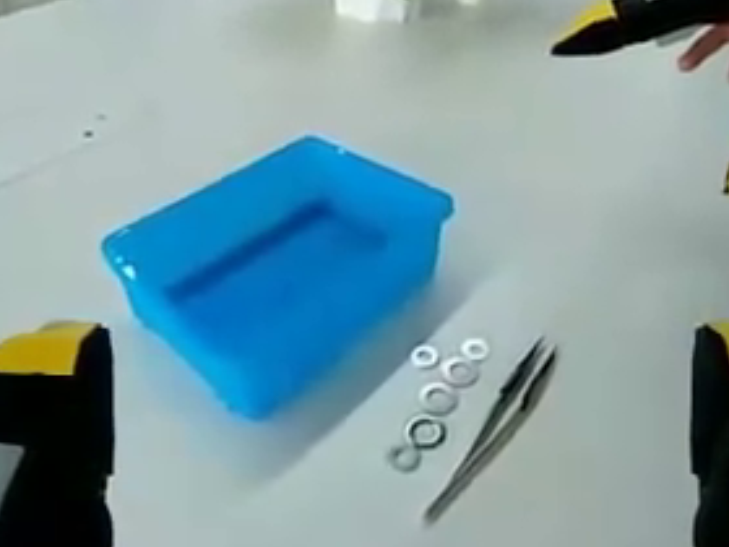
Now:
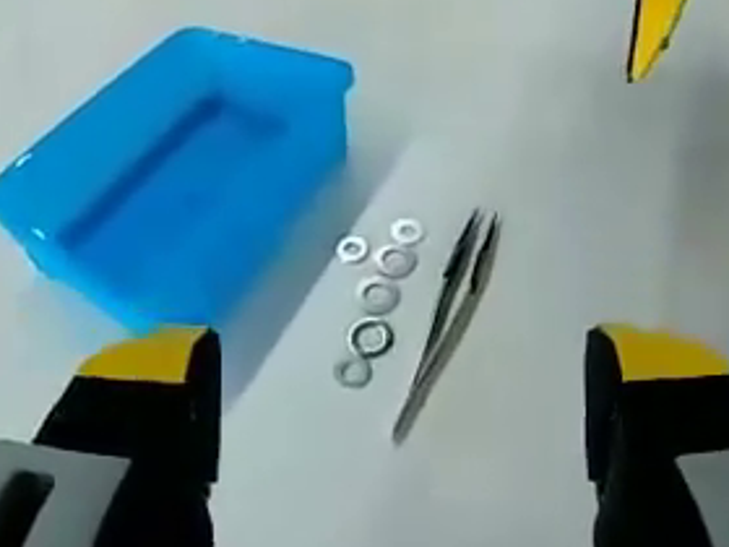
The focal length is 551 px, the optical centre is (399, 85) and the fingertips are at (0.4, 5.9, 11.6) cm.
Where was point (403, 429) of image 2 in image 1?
[437, 512]
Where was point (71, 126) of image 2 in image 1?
[192, 203]
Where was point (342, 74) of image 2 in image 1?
[443, 204]
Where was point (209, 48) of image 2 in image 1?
[325, 159]
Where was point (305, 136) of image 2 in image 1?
[400, 254]
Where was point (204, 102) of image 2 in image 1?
[312, 207]
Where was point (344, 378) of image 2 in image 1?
[396, 462]
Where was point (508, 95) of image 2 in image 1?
[589, 241]
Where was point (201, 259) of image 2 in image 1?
[290, 341]
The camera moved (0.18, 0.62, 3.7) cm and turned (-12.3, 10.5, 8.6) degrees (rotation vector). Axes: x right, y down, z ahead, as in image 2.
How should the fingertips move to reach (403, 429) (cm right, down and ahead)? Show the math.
In image 1: (437, 512)
Lens distortion: too large to triangulate
Depth by eye ≈ 17.8 cm
Right of the camera ≈ 0.2 cm
Down from the camera ≈ 13.0 cm
Offset = (right, down, depth) − fingertips = (0.2, 13.0, 17.8) − (0.4, 5.9, 11.6) = (-0.2, 7.1, 6.2) cm
Between the fingers? no
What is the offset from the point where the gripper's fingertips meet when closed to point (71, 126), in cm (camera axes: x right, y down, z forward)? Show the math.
In image 1: (192, 203)
Lens distortion: too large to triangulate
Depth by eye ≈ 24.7 cm
Right of the camera ≈ -16.9 cm
Down from the camera ≈ 2.1 cm
Offset = (right, down, depth) − fingertips = (-16.9, 2.1, 24.7) − (0.4, 5.9, 11.6) = (-17.3, -3.8, 13.1) cm
Between the fingers? no
